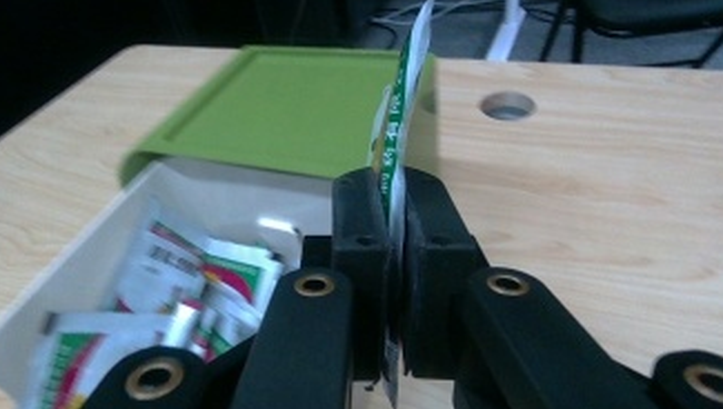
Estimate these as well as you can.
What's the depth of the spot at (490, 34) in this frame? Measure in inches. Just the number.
72.8
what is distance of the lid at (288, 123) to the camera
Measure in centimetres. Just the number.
26.1
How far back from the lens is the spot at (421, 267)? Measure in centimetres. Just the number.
7.8
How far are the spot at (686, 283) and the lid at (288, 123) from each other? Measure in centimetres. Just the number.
25.6
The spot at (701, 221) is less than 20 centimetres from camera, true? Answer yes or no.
no
